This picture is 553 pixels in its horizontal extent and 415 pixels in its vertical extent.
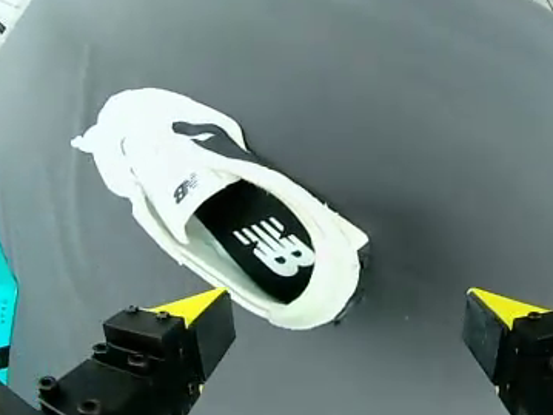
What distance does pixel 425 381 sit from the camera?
224 mm

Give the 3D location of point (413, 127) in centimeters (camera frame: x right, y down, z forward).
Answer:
(11.7, -6.9, 25.6)

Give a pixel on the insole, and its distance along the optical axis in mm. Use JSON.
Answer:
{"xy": [270, 247], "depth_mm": 232}

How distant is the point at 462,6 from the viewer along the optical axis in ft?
0.843

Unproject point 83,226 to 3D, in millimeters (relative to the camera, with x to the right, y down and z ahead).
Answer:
(-230, 27, 336)

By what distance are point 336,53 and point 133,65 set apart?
0.253 m

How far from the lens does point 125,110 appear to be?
0.843 feet

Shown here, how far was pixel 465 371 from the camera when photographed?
8.50 inches

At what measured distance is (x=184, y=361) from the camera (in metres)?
0.079

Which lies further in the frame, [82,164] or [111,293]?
[82,164]

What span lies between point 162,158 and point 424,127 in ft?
0.696

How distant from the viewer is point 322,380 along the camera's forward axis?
0.247 meters

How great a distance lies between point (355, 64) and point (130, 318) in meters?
0.281

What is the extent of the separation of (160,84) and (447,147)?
0.305 m

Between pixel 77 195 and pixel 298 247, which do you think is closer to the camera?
pixel 298 247

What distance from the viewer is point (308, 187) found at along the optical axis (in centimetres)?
27.1

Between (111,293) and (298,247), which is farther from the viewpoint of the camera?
(111,293)

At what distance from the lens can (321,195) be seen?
0.268m
